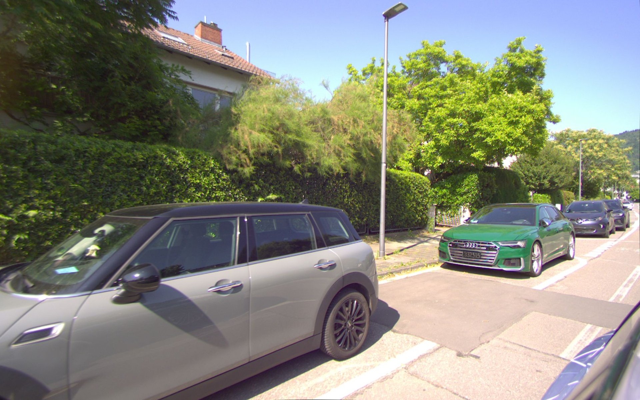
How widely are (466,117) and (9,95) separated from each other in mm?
17502

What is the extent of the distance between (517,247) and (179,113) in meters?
8.13

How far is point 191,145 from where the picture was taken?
7.94 metres

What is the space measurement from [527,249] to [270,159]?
581cm

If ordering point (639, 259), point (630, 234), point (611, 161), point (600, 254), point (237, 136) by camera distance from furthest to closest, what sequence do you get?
1. point (611, 161)
2. point (630, 234)
3. point (600, 254)
4. point (639, 259)
5. point (237, 136)

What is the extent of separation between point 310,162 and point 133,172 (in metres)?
3.95

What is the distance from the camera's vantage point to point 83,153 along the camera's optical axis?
5717mm

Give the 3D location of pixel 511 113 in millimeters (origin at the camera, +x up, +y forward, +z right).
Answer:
(3041, 12615, 7472)

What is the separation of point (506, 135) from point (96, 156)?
43.1ft

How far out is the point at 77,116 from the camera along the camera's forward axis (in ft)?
28.8

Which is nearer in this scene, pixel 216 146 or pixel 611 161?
pixel 216 146

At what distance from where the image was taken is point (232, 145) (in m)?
7.31

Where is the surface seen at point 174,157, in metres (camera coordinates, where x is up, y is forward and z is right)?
(0.75, 6.66, -2.84)

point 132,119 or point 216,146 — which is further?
point 132,119

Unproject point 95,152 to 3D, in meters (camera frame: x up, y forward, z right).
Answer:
(0.73, 5.79, -3.85)

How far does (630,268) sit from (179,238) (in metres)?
9.14

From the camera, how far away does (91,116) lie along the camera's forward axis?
364 inches

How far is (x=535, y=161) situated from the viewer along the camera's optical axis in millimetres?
28149

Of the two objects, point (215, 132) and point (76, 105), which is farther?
point (76, 105)

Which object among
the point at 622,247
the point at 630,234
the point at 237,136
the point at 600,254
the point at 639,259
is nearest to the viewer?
the point at 237,136

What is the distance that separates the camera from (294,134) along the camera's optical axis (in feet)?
25.4

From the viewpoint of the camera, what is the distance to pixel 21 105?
8.01 metres

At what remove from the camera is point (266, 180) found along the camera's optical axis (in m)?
8.10
